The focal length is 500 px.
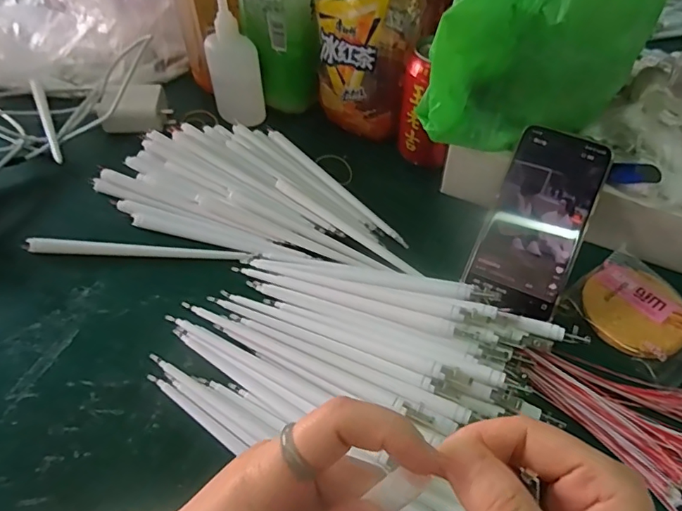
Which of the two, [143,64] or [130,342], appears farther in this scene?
[143,64]

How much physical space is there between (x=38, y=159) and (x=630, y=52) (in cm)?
53.2

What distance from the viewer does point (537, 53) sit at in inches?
15.28

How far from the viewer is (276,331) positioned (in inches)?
14.89

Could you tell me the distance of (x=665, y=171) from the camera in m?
0.383

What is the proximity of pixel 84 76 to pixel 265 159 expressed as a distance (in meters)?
0.276

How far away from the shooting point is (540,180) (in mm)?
405

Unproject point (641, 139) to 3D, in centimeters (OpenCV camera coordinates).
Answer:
(25.2, -9.7, 39.8)

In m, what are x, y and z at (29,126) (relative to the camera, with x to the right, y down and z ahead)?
(-0.333, -0.138, 0.575)

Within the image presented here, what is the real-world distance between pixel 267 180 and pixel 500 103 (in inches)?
8.64

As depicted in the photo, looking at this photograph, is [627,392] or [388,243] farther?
[388,243]

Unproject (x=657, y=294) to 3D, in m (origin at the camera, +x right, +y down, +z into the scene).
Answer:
(0.265, 0.033, 0.392)

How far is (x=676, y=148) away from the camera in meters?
0.384

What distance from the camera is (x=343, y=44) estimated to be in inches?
18.66

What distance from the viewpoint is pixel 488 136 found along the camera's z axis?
0.435 metres

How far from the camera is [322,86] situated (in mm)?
531

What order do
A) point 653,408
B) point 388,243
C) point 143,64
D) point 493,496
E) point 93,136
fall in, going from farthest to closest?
point 143,64 → point 93,136 → point 388,243 → point 653,408 → point 493,496

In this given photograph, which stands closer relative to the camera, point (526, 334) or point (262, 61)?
point (526, 334)

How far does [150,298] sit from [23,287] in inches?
3.87

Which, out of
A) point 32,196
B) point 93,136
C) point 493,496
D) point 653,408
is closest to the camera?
point 493,496

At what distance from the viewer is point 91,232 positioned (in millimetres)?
451

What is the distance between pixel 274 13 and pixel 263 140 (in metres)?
0.119

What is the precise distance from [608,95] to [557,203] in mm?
104
